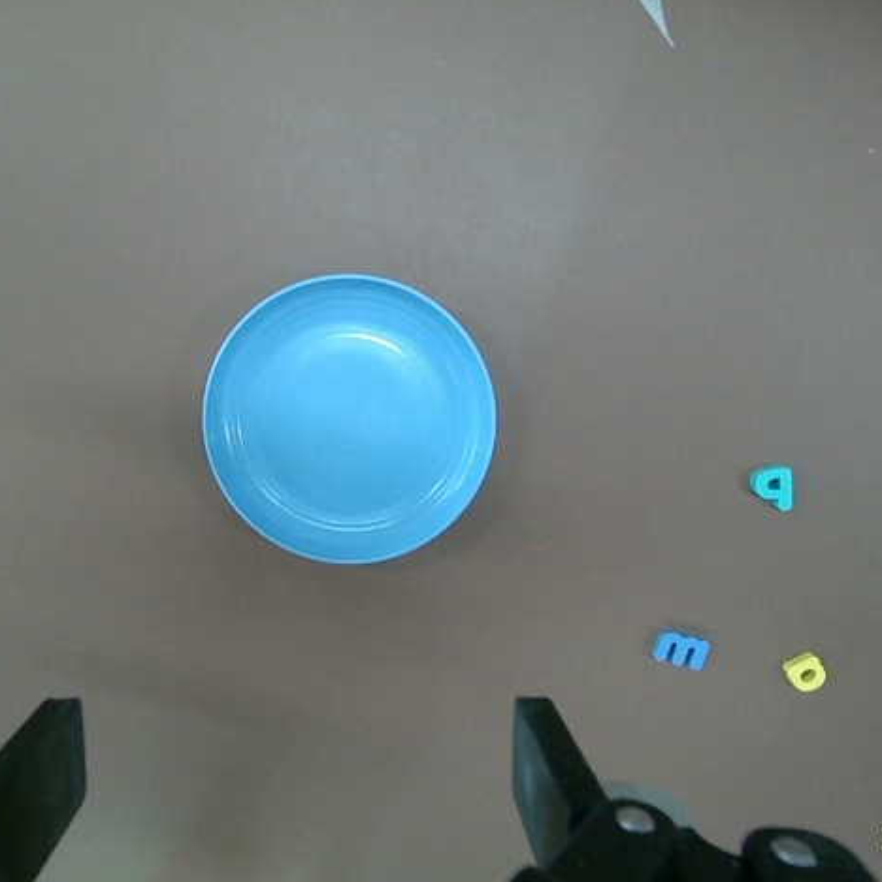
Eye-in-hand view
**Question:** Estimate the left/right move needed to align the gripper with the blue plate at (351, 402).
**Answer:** 1.3 centimetres right.

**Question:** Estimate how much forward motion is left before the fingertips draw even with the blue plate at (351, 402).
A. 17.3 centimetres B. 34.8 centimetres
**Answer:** B

